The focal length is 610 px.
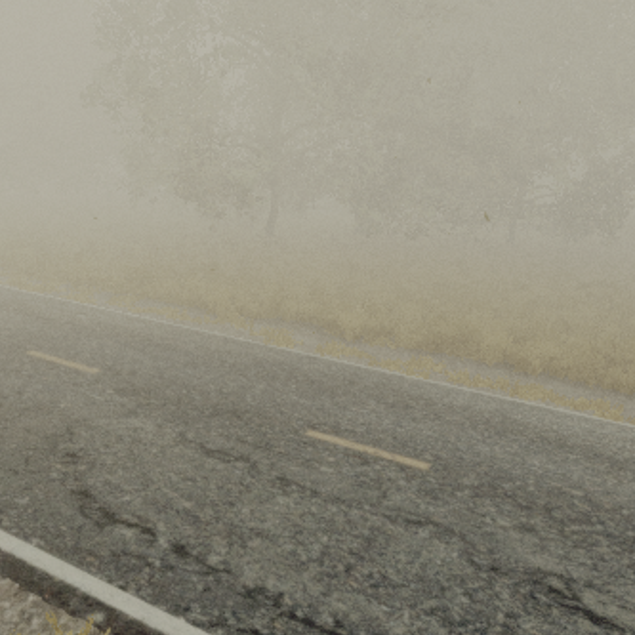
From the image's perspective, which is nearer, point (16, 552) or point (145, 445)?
point (16, 552)

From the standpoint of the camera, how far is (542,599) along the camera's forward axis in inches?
204

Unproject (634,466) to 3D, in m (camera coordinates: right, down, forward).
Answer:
(3.76, 1.86, 8.12)

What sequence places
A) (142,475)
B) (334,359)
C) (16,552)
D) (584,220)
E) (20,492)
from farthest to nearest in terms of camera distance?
(584,220)
(334,359)
(142,475)
(20,492)
(16,552)

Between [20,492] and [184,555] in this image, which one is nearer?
[184,555]

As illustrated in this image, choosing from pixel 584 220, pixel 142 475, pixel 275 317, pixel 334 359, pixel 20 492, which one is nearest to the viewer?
pixel 20 492

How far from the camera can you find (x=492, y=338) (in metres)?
12.6

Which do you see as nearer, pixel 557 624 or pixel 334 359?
pixel 557 624

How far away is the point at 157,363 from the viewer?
9.65 meters

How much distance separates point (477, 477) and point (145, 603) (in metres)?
4.11

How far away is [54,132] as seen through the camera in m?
35.0

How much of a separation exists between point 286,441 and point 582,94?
29000 millimetres

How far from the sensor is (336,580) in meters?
5.02

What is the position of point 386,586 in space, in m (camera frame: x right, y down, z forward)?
(0.53, 2.23, 5.05)

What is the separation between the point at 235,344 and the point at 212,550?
658 centimetres

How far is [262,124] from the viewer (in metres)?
29.0

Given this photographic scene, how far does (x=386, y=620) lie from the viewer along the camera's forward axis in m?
4.67

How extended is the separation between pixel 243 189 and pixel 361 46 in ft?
21.4

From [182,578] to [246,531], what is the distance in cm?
88

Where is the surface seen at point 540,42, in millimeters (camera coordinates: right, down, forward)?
(8480, -10752, 27073)

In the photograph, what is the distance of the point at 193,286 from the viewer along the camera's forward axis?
50.4ft
